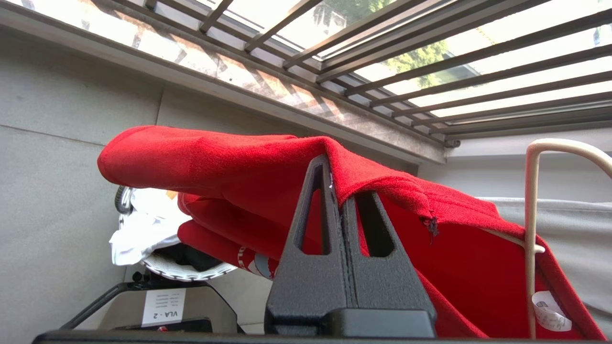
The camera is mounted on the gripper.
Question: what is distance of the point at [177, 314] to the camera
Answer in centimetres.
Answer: 88.6 centimetres

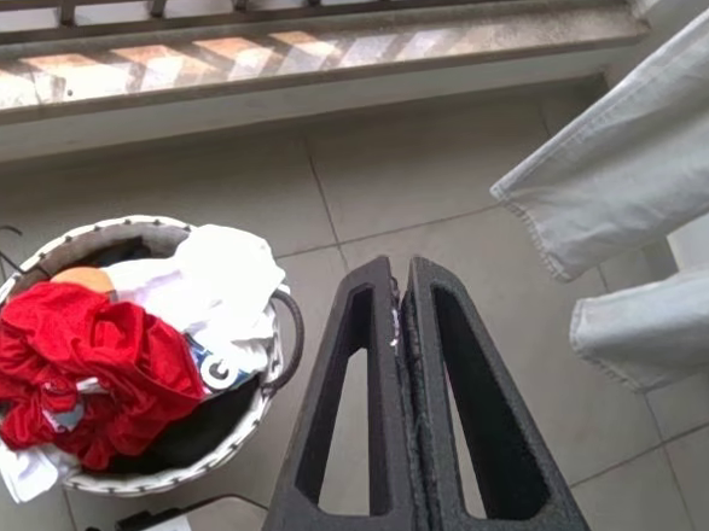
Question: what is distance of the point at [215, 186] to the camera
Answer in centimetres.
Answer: 151.5 centimetres

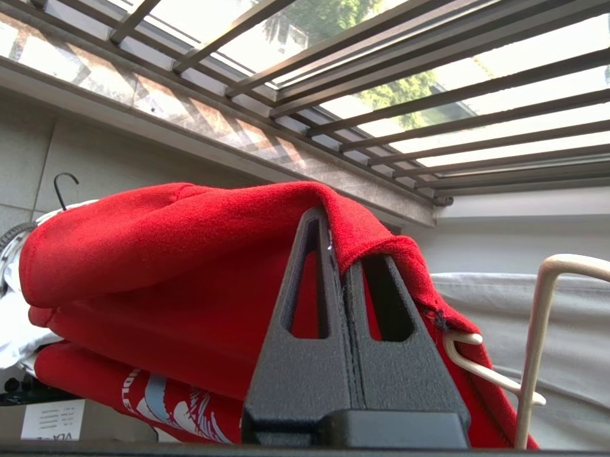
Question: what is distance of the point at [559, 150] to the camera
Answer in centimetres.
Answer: 109.7 centimetres

